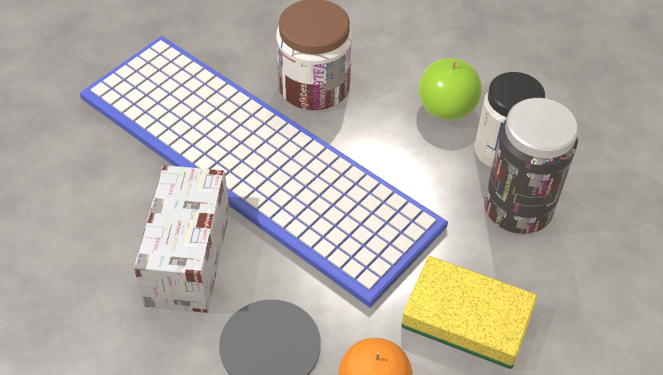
1. Estimate the camera's range to the jar near x=313, y=54. No need to be exact. Tell me briefly.
The jar near x=313, y=54 sits about 1001 millimetres away.
2. Tell me how far into the scene point x=347, y=174 sits, measured from the camera. No need to be exact. Tell me briefly.
990 millimetres.
3. What is the distance between the camera and the keyboard near x=270, y=168? No need to be exact. Tell me briefly.
Roughly 994 millimetres.
4. Distance between the keyboard near x=270, y=168 and point x=515, y=156 please
No need to be exact. Tell me briefly.
~270 millimetres
5. Distance of the sponge near x=469, y=312 from camera < 400 millimetres? Write 1 for yes and 0 for no.
0
